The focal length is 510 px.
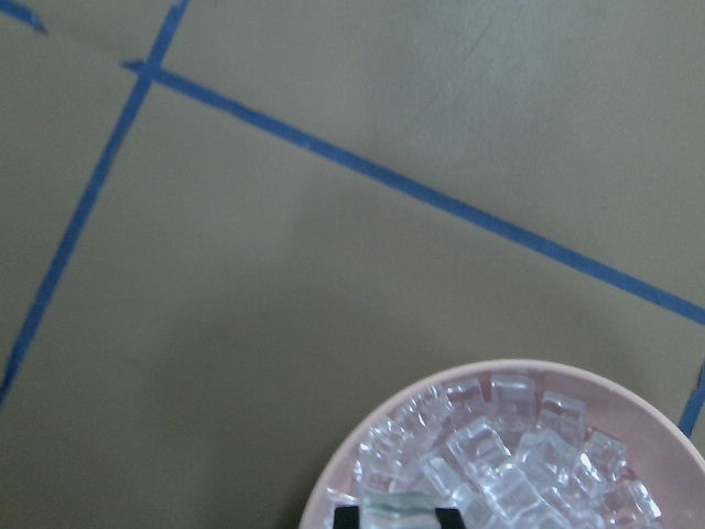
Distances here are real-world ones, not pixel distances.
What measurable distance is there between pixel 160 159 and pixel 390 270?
165mm

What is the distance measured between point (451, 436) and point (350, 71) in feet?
0.758

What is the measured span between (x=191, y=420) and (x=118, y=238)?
12.5 centimetres

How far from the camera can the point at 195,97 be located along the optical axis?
1.082ft

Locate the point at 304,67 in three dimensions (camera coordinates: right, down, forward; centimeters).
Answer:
(-3.2, -12.6, 33.0)

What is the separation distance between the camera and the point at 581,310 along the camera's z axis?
12.73 inches

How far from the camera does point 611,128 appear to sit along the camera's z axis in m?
0.327

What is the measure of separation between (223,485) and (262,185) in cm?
19.2

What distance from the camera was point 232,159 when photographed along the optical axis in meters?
0.328

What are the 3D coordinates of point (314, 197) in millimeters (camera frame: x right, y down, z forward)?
(-25, -42, 327)

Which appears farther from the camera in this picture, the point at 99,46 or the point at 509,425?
the point at 99,46

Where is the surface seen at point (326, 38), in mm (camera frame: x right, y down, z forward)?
(-18, -146, 331)

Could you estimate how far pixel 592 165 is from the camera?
32.7 centimetres

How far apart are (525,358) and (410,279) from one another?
8.8cm

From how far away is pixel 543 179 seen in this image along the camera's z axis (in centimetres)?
32.6

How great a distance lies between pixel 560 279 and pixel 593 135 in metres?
0.095

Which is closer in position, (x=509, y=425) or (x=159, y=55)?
(x=509, y=425)

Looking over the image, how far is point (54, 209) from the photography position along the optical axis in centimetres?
32.8

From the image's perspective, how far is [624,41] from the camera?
1.080 feet

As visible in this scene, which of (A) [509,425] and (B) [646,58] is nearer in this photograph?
(A) [509,425]

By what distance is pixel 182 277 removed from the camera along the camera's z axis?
1.069 ft
